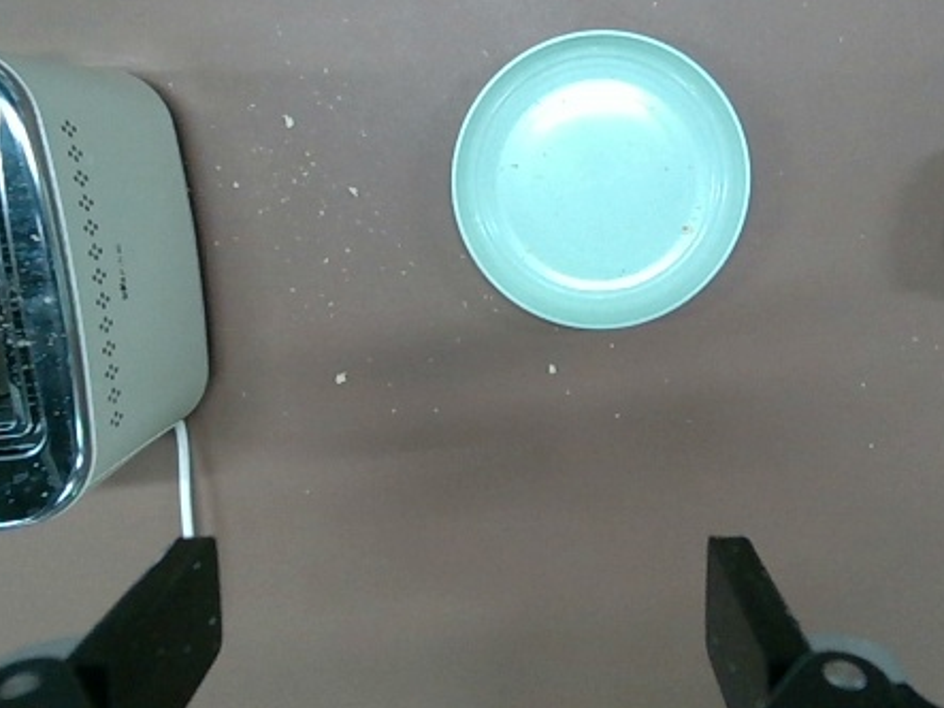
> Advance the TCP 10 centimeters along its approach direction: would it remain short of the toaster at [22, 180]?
Yep.
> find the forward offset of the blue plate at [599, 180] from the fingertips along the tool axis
~41.0 centimeters.
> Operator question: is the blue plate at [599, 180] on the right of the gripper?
Yep.
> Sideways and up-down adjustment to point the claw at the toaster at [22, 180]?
Left: 23.0 centimeters, up: 7.1 centimeters.
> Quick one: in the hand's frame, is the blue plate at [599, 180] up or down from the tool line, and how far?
Up: 6.9 centimeters.
